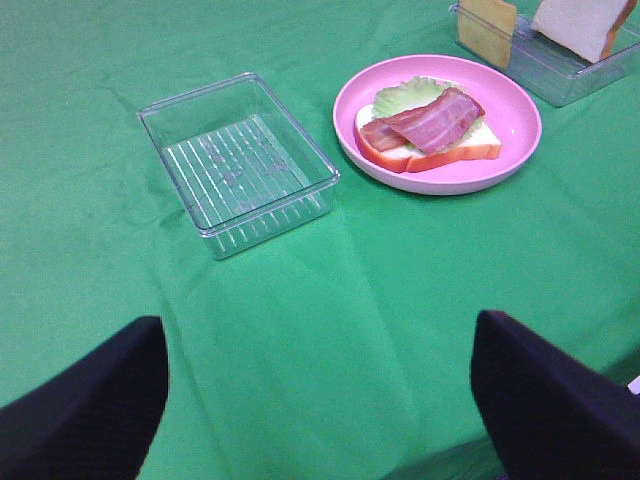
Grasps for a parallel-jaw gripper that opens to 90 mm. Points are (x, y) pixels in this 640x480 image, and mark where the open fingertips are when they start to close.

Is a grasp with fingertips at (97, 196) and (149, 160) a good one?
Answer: No

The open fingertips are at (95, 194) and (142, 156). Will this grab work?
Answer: No

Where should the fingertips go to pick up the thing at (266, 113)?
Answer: [[275, 157], [321, 138]]

